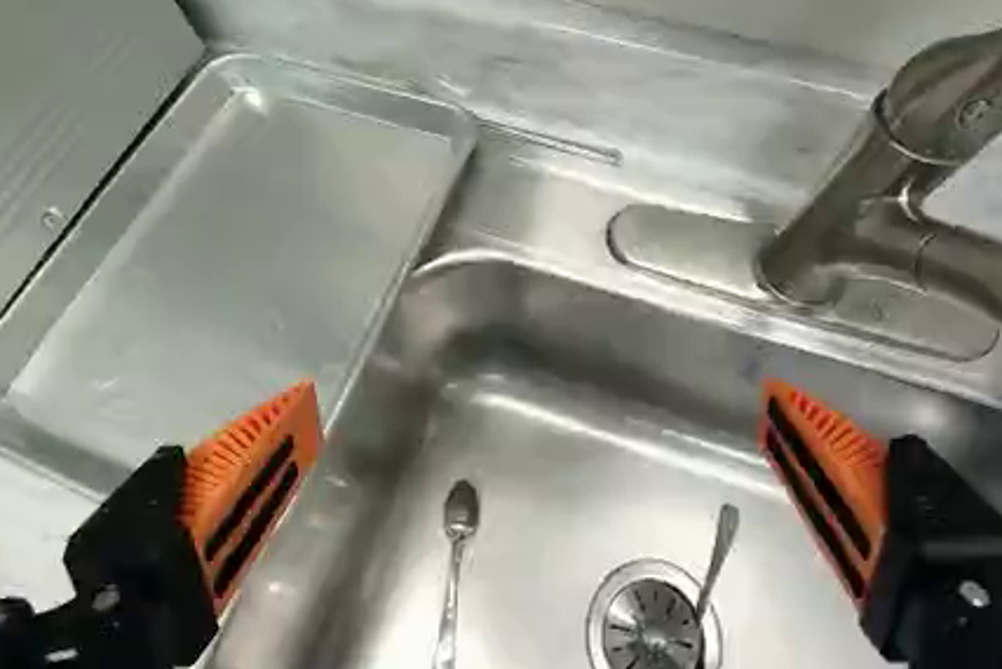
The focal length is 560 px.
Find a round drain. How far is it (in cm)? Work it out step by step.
Location: (646, 646)
Edges: (589, 650), (718, 628)
Apparent size = sqrt((718 - 589)^2 + (650 - 628)^2) = 131 px
Actual size ≈ 11.0 cm
Depth = focal length * actual size / apparent size = 560 * 11.0 / 131 = 47.0 cm
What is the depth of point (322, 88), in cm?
44.0
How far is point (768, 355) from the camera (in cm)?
37.4
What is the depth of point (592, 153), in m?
0.424
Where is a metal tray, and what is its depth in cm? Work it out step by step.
Location: (235, 266)
Edges: (76, 484), (381, 88)
Apparent size = sqrt((381 - 76)^2 + (484 - 88)^2) = 500 px
Actual size ≈ 32.0 cm
Depth = focal length * actual size / apparent size = 560 * 32.0 / 500 = 35.8 cm
